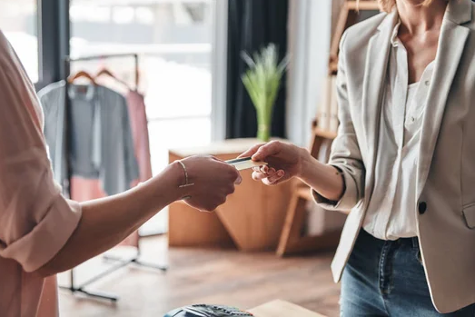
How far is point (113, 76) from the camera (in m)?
3.619
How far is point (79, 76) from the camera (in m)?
3.488
